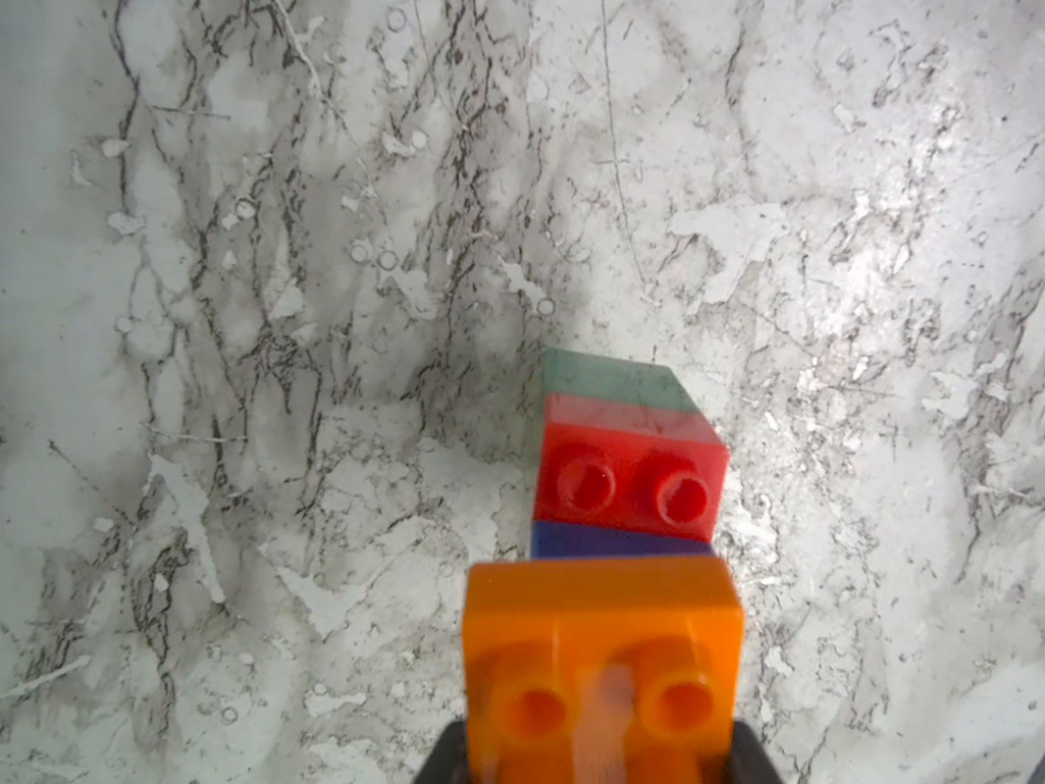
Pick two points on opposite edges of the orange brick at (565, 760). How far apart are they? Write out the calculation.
Real span ≈ 3.1 cm
Endpoints: (469, 760), (725, 760)
Span in the image = 725 - 469 = 256 px
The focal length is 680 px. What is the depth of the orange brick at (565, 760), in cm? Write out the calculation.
Depth = focal length · real span / span in the image = 680 · 3.1 / 256 = 8.2 cm
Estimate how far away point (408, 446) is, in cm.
20.1
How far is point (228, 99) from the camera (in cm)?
17.5
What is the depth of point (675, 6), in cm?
18.1
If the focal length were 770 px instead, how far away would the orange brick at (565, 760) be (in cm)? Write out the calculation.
Depth = focal length · real span / span in the image = 770 · 3.1 / 256 = 9.3 cm
